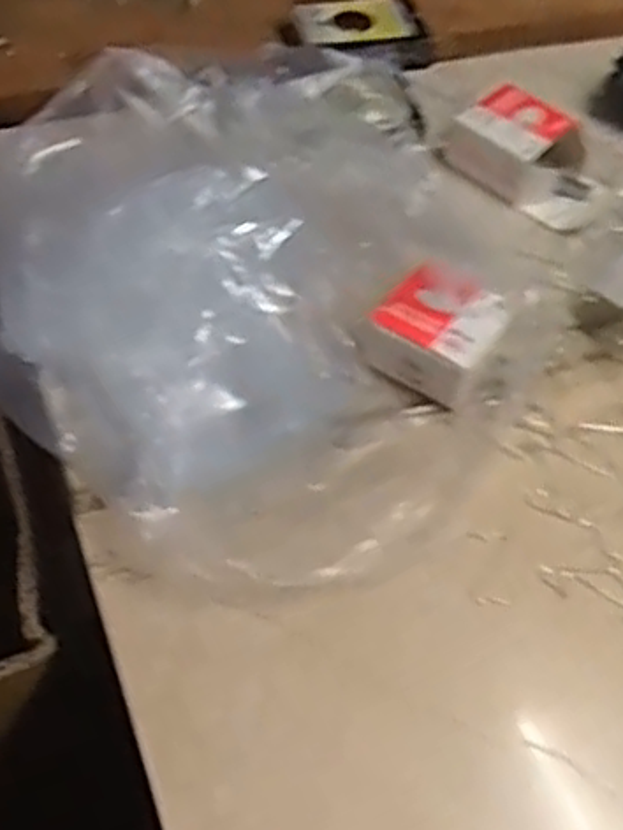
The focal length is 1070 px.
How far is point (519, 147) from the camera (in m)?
0.586
